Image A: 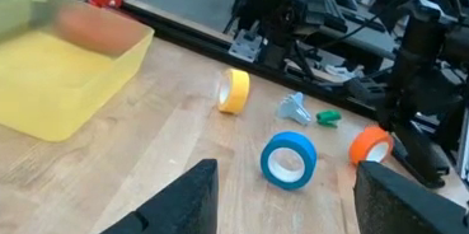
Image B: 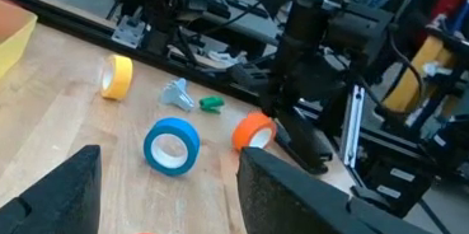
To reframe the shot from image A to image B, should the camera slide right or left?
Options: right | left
right
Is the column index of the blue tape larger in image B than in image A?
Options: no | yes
no
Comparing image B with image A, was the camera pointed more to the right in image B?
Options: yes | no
yes
